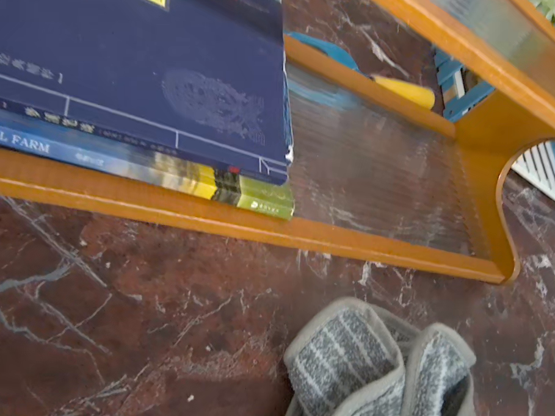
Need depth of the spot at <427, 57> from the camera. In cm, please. roughly 58.2 cm
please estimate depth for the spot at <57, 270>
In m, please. roughly 0.211 m
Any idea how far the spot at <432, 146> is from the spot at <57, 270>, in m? roughly 0.388 m
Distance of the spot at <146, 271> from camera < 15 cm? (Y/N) N
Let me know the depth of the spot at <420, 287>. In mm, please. roughly 351 mm
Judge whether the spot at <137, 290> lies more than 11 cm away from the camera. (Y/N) Y
